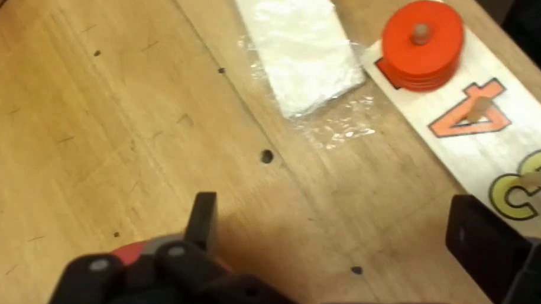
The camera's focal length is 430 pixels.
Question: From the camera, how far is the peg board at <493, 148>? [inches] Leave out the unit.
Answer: 9.0

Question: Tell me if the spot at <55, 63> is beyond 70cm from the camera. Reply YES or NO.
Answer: NO.

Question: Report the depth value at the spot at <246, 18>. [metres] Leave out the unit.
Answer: 0.271

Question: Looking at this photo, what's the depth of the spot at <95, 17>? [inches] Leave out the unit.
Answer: 13.4

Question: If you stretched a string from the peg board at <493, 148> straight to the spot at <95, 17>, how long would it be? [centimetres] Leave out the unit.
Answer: 29.8

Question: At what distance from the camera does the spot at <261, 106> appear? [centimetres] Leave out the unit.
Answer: 28.7

